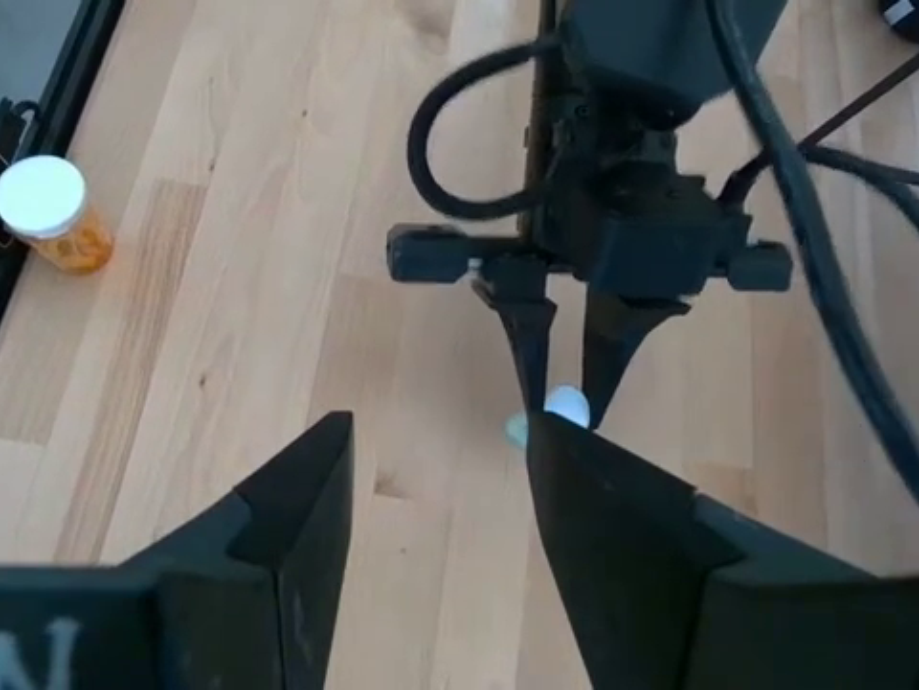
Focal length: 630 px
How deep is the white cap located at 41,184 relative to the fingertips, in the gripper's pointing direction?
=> The white cap located at 41,184 is 24.0 cm ahead.
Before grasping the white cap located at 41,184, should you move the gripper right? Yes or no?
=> no
